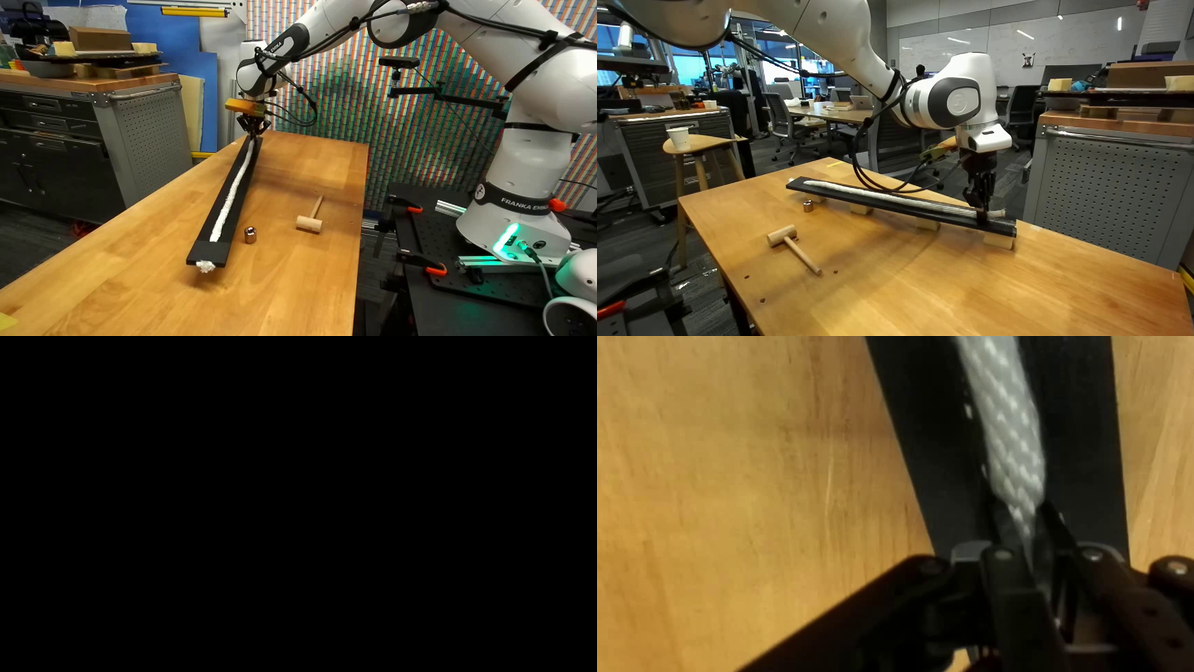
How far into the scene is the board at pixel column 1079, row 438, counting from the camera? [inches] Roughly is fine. 6 inches
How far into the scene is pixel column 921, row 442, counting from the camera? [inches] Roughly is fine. 6 inches
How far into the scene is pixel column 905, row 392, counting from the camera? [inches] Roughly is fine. 6 inches
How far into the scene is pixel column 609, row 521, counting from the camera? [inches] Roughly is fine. 9 inches
